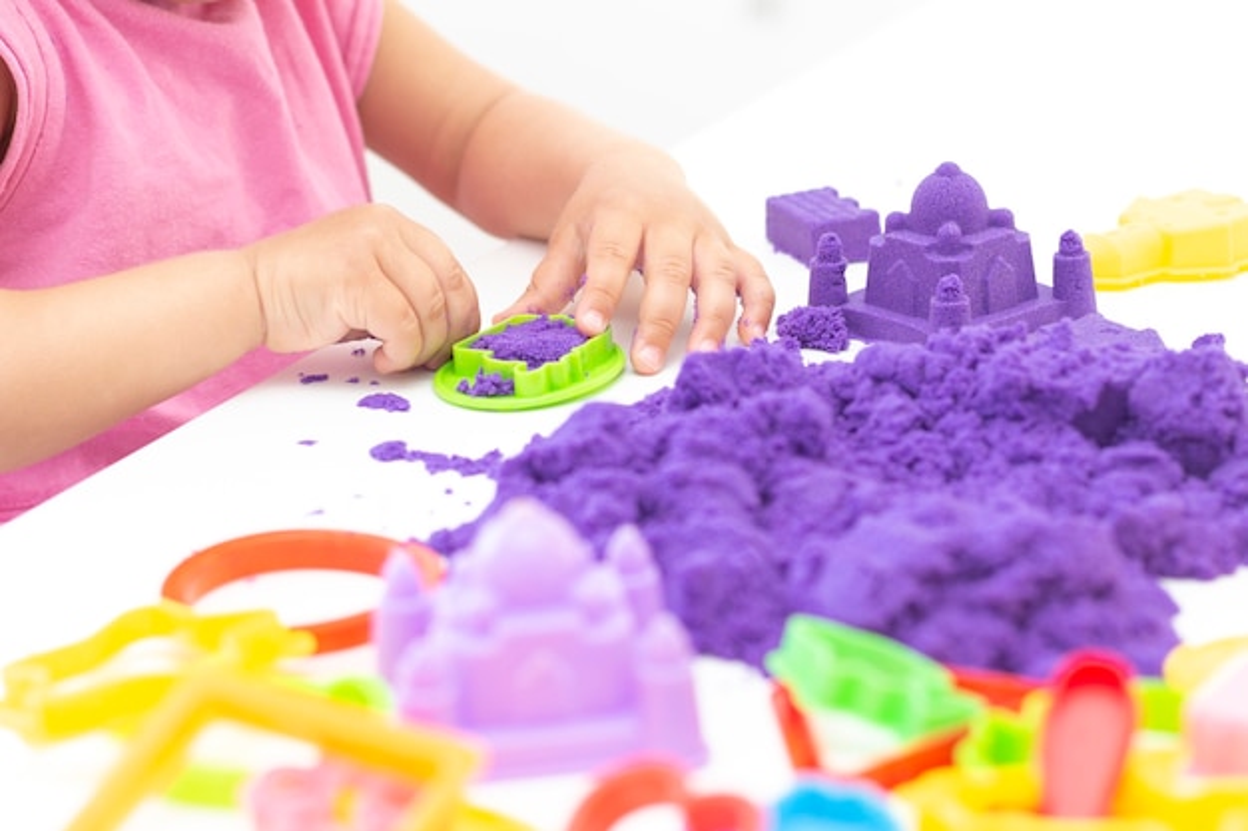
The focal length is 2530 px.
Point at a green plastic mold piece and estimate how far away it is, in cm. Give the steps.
Position in the image: (868, 678)
Endpoints: (780, 646), (973, 716)
Size in the image = √((973 − 780)² + (716 − 646)²) = 205 px
Real size ≈ 5.0 cm
Distance = focal length × real size / size in the image = 2530 × 5.0 / 205 = 61.7 cm
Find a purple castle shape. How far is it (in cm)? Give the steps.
Position in the image: (543, 650)
Endpoints: (383, 598), (694, 698)
Size in the image = √((694 − 383)² + (698 − 598)²) = 327 px
Real size ≈ 8.0 cm
Distance = focal length × real size / size in the image = 2530 × 8.0 / 327 = 61.9 cm
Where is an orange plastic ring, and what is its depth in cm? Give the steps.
Position in the image: (294, 560)
Endpoints: (172, 570), (441, 572)
Size in the image = √((441 − 172)² + (572 − 570)²) = 269 px
Real size ≈ 7.8 cm
Distance = focal length × real size / size in the image = 2530 × 7.8 / 269 = 73.4 cm
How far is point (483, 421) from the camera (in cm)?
84.8
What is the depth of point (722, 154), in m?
1.173
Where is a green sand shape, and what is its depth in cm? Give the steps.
Position in the image: (525, 379)
Endpoints: (433, 381), (624, 361)
Size in the image = √((624 − 433)² + (381 − 361)²) = 192 px
Real size ≈ 6.7 cm
Distance = focal length × real size / size in the image = 2530 × 6.7 / 192 = 88.3 cm
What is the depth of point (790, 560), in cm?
67.4
